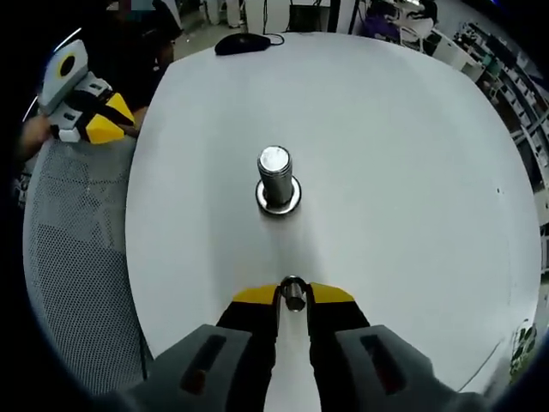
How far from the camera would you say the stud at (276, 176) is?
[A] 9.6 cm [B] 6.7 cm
A
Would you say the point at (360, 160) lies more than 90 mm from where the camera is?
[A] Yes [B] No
A
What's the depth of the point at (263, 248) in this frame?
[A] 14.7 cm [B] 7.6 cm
A
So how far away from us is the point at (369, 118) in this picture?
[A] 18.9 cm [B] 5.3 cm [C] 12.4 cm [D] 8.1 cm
A
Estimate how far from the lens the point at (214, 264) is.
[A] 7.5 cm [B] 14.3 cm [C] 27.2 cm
B
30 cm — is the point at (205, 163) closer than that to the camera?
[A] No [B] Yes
B
